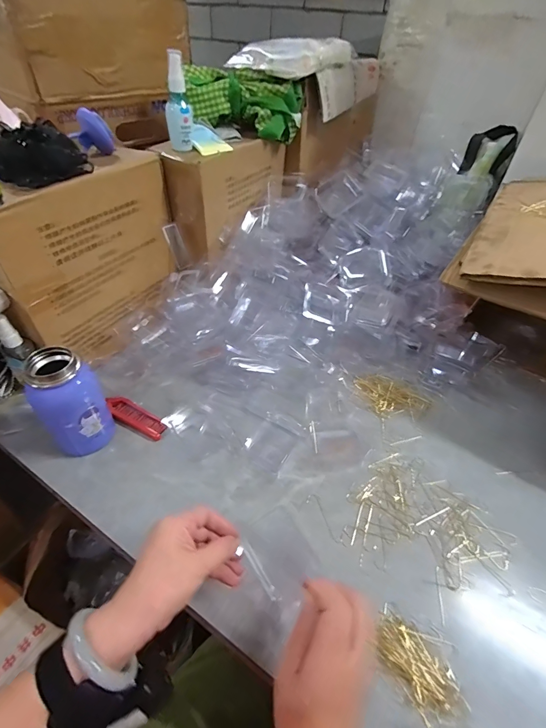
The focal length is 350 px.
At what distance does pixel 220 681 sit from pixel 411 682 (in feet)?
0.819

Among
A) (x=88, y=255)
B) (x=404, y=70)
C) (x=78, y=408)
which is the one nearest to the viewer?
(x=78, y=408)

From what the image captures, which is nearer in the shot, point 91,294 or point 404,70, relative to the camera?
point 91,294

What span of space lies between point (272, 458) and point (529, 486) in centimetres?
35.2

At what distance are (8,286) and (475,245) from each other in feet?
2.074

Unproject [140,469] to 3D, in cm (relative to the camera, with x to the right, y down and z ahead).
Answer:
(-17.4, 13.9, 46.6)

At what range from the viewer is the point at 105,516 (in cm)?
41.7

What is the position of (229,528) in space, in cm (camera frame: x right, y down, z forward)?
(-4.3, 16.4, 35.2)

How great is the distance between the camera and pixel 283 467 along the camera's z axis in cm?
47.6

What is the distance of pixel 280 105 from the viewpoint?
2.044ft

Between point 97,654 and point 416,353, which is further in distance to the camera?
point 416,353

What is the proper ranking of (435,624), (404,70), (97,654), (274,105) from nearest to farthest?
(97,654)
(435,624)
(274,105)
(404,70)

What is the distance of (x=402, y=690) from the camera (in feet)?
1.046

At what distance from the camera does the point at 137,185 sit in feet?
1.736

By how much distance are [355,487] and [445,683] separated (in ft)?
0.643

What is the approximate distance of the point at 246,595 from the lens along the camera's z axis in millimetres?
362

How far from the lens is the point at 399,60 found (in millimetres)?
851

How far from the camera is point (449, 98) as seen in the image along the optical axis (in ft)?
2.705

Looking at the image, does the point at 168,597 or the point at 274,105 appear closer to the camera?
the point at 168,597

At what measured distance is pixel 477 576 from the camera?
15.60 inches

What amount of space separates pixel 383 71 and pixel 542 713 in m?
1.176

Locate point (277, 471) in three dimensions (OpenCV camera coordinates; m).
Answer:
(0.007, 0.143, 0.472)

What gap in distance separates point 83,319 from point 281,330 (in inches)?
11.98
